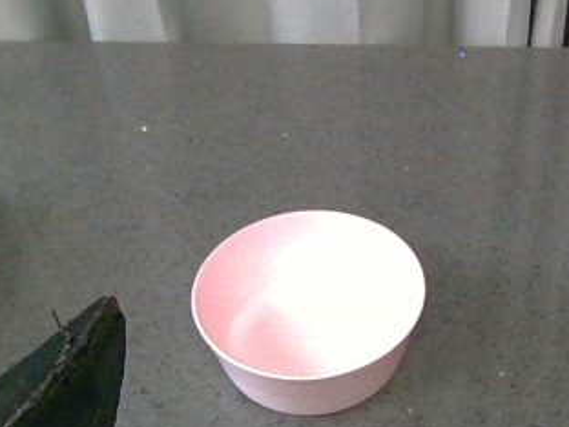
Check whether the distance from the camera to the surface at (121, 354) is below 20 centimetres. Yes or no? Answer: yes
quick q: the surface at (73, 172) under 100 centimetres from the cam? Yes or no? Answer: yes
Of the surface at (444, 420) and the surface at (549, 276), which has the smaller depth? Answer: surface at (444, 420)
How far is the surface at (537, 181) from where the picture was taken? (Unit: centimeters) Digits only. Answer: 52.2
Estimate depth: the surface at (535, 250). (Unit: centimeters) Digits only. Answer: 46.0
Checking: how far is the surface at (139, 112) from the surface at (537, 181)? (Unit: centimeters) Digits only. Answer: 34.3
Estimate depth: the surface at (139, 112). (Unit: centimeters) Digits only. Answer: 64.7
